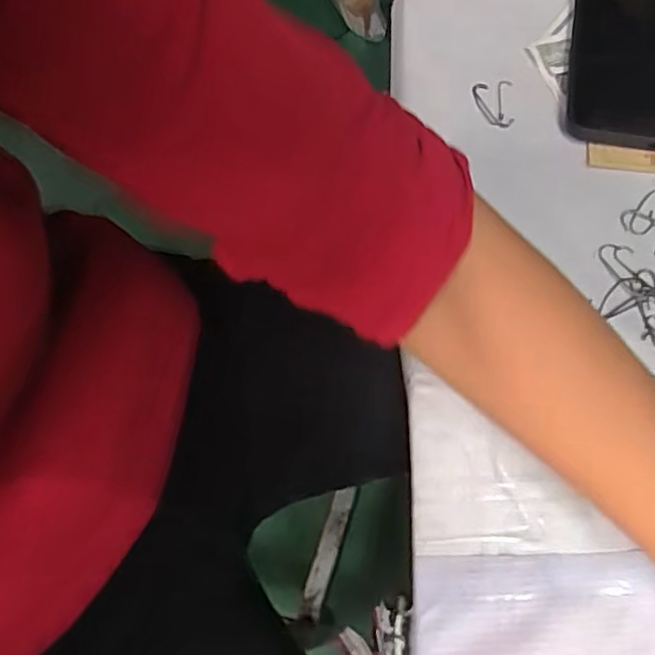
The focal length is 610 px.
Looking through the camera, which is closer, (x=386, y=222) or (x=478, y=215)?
(x=386, y=222)

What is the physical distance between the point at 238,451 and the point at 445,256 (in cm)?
34.4

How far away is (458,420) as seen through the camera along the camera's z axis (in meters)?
0.355

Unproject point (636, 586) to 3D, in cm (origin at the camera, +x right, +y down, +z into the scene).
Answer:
(16.1, 13.3, 31.0)

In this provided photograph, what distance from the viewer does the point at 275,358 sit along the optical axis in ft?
1.677

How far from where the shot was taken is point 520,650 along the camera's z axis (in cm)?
31.6

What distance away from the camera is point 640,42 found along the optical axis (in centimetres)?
44.3

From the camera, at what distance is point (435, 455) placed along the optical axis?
0.356 m

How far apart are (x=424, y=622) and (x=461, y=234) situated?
21.2cm

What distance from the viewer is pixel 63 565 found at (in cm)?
33.1

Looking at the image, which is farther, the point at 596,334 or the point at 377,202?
the point at 596,334

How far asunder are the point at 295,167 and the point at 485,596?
0.246m

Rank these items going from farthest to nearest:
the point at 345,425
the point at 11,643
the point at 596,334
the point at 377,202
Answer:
the point at 345,425, the point at 11,643, the point at 596,334, the point at 377,202

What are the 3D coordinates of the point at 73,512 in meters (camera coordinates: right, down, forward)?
(-0.110, 0.081, 0.338)

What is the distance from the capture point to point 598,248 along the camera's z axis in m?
0.373

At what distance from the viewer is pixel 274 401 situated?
20.41 inches

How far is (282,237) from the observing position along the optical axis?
211 millimetres

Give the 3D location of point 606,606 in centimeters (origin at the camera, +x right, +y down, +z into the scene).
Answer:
(14.4, 14.0, 31.0)

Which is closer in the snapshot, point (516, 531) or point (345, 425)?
point (516, 531)

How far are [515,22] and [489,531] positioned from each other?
37.6 centimetres

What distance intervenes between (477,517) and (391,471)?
0.174 meters

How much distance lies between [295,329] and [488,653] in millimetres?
265

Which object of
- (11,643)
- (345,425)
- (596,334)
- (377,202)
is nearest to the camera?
(377,202)
